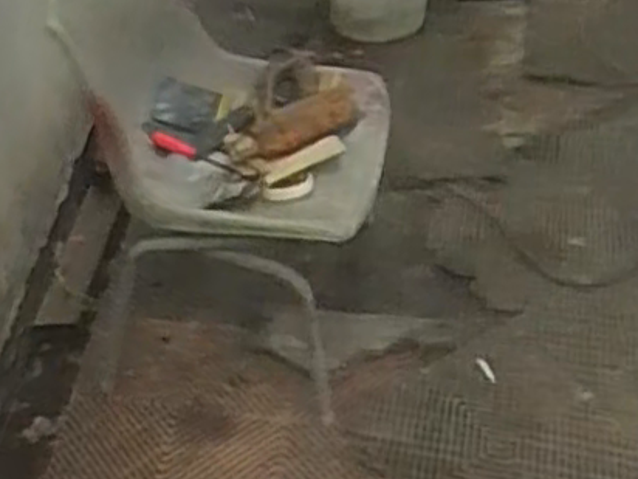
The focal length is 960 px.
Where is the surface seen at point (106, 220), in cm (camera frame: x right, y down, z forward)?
(-46.9, -4.0, 208.7)

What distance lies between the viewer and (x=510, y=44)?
2.47 meters

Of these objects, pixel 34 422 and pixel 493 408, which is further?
pixel 34 422

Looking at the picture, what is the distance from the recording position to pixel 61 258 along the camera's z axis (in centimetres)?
214.6

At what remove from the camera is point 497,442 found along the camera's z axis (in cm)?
170.2

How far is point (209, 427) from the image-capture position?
5.698 ft

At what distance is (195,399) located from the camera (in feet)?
5.78

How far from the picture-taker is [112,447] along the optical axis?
1728 mm

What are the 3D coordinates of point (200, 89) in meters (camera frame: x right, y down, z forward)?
(-0.216, -0.275, 1.741)

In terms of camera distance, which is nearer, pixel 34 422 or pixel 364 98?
pixel 364 98

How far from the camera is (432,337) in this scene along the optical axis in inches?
71.86

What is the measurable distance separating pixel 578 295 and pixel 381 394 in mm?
467

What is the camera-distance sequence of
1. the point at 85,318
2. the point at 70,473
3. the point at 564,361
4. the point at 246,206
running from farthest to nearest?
1. the point at 85,318
2. the point at 564,361
3. the point at 70,473
4. the point at 246,206

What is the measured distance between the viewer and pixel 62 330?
2093 mm

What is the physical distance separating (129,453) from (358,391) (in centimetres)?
42.7

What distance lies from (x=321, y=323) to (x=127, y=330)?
37.0 centimetres

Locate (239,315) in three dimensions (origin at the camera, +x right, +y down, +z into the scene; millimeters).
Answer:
(-158, 150, 1898)

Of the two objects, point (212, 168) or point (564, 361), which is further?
point (564, 361)

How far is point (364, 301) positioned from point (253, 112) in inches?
19.26

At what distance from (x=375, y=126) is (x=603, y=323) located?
0.63 metres

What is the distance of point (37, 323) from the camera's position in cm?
208.5

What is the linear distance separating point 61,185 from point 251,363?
61.9 centimetres

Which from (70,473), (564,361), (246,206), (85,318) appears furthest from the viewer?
(85,318)
